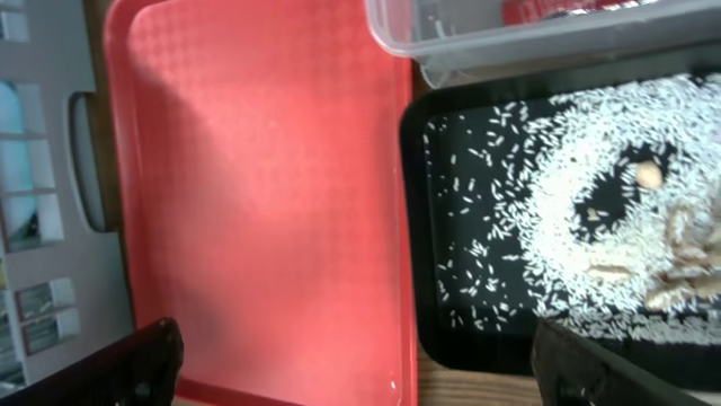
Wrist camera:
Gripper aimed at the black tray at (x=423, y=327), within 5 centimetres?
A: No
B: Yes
A: No
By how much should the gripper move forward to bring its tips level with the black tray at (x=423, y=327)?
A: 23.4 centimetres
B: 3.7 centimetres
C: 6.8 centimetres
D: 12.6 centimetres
D: 12.6 centimetres
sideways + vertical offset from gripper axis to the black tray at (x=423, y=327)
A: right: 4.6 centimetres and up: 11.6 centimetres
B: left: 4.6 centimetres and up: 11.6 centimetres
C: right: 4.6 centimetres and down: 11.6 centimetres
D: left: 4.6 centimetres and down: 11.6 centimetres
C: right: 4.6 centimetres and down: 11.6 centimetres
